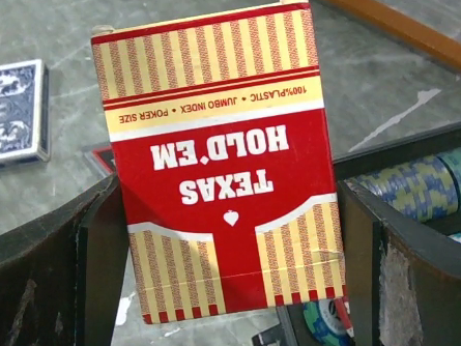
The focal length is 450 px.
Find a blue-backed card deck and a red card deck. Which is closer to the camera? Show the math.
Blue-backed card deck: at (3, 105), depth ≈ 35.9 cm
Red card deck: at (211, 89), depth ≈ 13.3 cm
Depths: 13.3 < 35.9
Closer to the camera: red card deck
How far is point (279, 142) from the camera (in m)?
0.132
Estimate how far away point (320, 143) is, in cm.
13.2
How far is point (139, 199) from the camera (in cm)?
13.4
